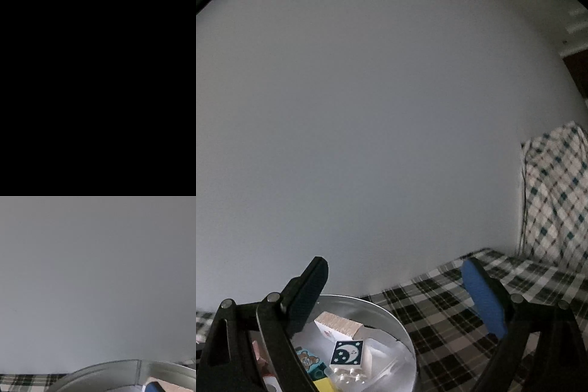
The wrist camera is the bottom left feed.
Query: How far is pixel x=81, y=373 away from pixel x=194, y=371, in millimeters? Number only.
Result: 173
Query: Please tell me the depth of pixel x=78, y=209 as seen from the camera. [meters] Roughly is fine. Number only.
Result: 0.29
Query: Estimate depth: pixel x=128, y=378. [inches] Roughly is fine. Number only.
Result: 10
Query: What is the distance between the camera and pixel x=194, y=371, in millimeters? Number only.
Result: 215
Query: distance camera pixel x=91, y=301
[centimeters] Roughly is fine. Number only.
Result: 32
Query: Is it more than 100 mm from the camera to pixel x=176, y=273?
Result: yes
